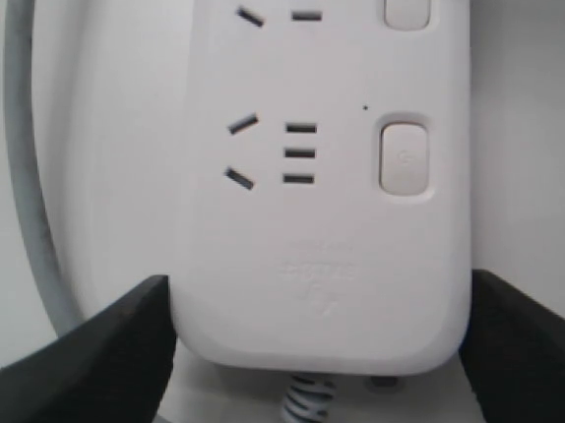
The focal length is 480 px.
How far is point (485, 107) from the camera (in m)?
0.144
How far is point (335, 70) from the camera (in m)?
0.117
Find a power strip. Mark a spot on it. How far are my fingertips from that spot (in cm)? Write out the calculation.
Where the fingertips would meet: at (319, 327), depth ≈ 12.0 cm
Power strip: at (322, 255), depth ≈ 10.9 cm
Ahead = object depth - fingertip depth = 10.9 - 12.0 = -1.1 cm
Right of the fingertips ≈ 0.0 cm
Down from the fingertips ≈ -1.9 cm
Straight-line distance = sqrt(ahead^2 + right^2 + down^2) = sqrt((-1.1)^2 + 0.0^2 + (-1.9)^2) = 2.2 cm
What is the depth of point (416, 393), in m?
0.132
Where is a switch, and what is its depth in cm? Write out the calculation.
Pixel: (404, 141)
Edge pixels: (403, 195), (405, 124)
Apparent size = sqrt((405 - 403)^2 + (195 - 124)^2) = 71 px
True size ≈ 1.7 cm
Distance = focal length * true size / apparent size = 480 * 1.7 / 71 = 11.5 cm
